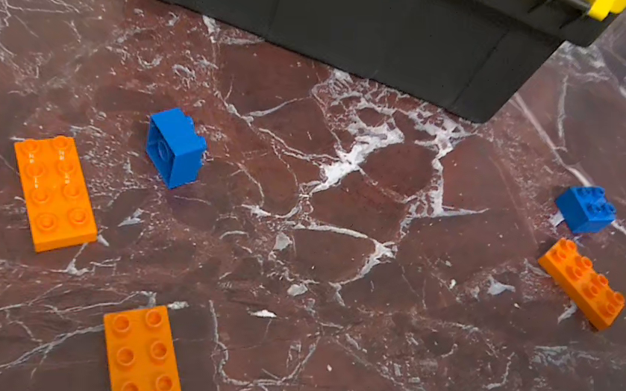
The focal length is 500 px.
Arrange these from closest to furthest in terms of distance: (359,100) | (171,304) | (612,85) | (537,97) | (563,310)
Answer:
(171,304) < (563,310) < (359,100) < (537,97) < (612,85)

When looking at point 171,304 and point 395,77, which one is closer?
point 171,304

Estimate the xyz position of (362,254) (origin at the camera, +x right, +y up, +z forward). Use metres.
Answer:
(0.032, -0.039, 0.340)

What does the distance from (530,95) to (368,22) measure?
0.228 meters

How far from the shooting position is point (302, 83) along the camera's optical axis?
41.2 cm

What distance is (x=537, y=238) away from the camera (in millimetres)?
416

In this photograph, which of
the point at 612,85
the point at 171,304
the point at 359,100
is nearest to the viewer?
the point at 171,304

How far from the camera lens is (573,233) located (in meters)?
0.435

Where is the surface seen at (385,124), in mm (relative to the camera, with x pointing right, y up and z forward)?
(58, 54, 423)

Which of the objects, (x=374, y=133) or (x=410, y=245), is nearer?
(x=410, y=245)

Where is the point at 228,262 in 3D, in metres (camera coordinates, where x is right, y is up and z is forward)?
(-0.052, -0.038, 0.298)

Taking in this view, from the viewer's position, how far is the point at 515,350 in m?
0.345

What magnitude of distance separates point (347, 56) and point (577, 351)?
27.3cm

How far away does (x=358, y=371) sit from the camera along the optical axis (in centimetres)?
29.1

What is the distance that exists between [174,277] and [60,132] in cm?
11.4

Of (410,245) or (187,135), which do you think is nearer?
(187,135)

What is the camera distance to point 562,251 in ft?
1.297

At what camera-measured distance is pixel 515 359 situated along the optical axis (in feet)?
1.117

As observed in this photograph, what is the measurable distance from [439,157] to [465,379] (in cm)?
17.6

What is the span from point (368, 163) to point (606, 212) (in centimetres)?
20.7

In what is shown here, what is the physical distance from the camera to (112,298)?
0.259 metres

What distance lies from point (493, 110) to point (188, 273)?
304 millimetres

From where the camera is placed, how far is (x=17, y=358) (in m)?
0.226
